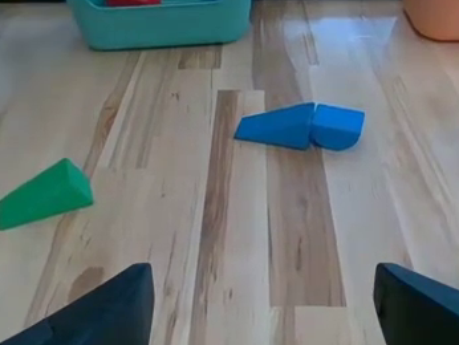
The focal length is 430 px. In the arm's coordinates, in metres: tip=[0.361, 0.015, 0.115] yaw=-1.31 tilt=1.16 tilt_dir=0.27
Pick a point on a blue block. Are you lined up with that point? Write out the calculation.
Blue block: pixel (277, 128)
Spot straight below the gripper: below the picture
Error right in the picture ≈ 0.025 m
Error up in the picture ≈ 0.223 m
Picture right, in the arm's axes = (cos(yaw), sin(yaw)) = (cos(-1.31), sin(-1.31)) = (0.258, -0.966)
Picture up, in the arm's axes = (-sin(yaw), cos(yaw)) = (0.966, 0.258)
Move = error right × picture right + error up × picture up = 0.025 × (0.258, -0.966) + 0.223 × (0.966, 0.258) = (0.222, 0.033) m
Goal = tip + move = (0.361, 0.015) + (0.222, 0.033) = (0.583, 0.048) m
Length of the move = √(0.222² + 0.033²) = 0.224 m
Lined up (within 0.02 m)? 0.224 ≥ 0.02, so no
